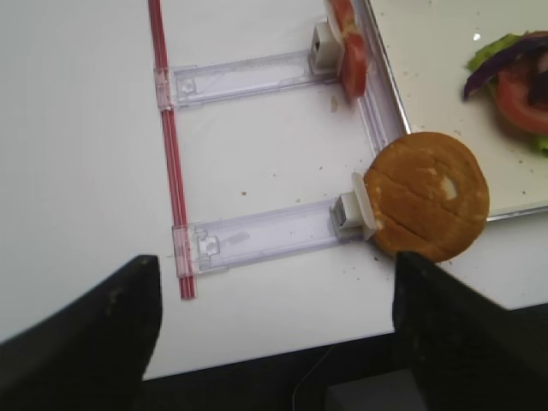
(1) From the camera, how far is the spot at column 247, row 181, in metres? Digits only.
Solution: 0.334
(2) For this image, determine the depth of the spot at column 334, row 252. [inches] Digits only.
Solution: 12.4
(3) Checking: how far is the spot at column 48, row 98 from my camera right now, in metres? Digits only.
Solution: 0.359
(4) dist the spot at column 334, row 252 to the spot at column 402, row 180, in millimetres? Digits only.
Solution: 74
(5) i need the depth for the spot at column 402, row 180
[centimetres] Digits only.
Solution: 28.8
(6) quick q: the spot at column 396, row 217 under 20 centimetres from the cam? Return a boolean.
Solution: False
